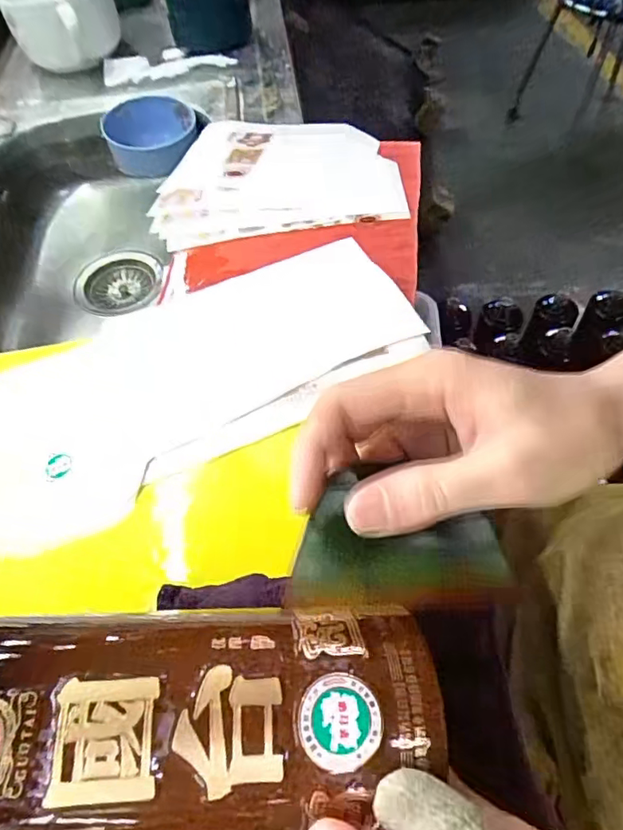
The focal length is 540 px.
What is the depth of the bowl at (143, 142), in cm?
66.4
